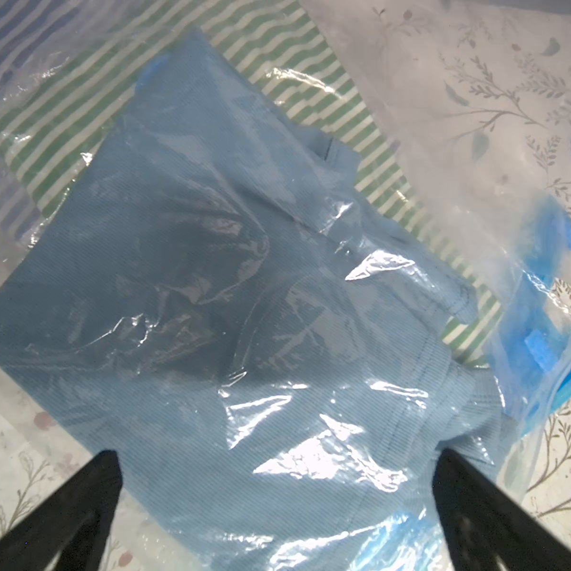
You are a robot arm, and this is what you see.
**Question:** Are my fingertips within 0.13 metres of the green-and-white striped garment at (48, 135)? Reply YES or NO.
**Answer:** NO.

